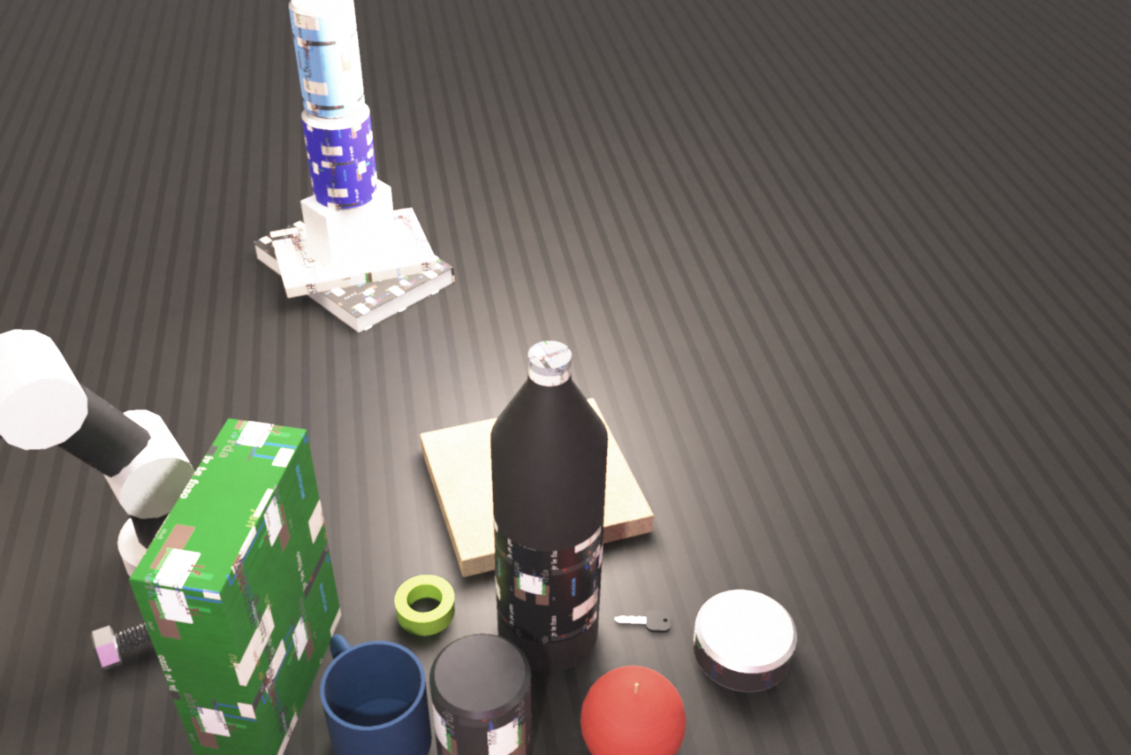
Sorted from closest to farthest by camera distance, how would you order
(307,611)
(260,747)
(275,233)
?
(260,747)
(307,611)
(275,233)

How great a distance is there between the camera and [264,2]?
79.54 inches

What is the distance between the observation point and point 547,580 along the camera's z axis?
0.864m

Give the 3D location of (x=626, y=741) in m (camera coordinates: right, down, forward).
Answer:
(0.046, 0.270, 0.826)

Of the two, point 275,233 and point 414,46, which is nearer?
point 275,233

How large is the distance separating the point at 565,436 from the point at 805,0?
5.053 ft

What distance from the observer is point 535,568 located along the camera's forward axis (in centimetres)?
85.6

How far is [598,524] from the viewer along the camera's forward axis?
0.857 metres

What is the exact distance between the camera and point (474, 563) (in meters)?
1.011

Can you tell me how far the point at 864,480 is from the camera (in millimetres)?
1120

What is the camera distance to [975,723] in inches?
35.85

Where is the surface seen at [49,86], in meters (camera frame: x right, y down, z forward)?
(-0.812, -0.459, 1.755)

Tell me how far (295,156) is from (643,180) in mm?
500

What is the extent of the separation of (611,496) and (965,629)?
1.109 ft

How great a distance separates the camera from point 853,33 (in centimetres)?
195.3

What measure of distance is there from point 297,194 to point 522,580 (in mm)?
834

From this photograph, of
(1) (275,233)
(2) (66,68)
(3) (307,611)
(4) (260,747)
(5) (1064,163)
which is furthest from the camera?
(2) (66,68)

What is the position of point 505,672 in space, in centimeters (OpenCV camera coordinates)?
(-4.3, 21.5, 81.2)

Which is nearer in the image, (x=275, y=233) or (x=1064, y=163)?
(x=275, y=233)

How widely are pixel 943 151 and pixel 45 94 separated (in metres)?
1.372

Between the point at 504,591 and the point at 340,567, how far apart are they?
7.90 inches

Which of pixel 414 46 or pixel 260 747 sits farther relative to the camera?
pixel 414 46

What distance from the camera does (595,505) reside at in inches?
32.84
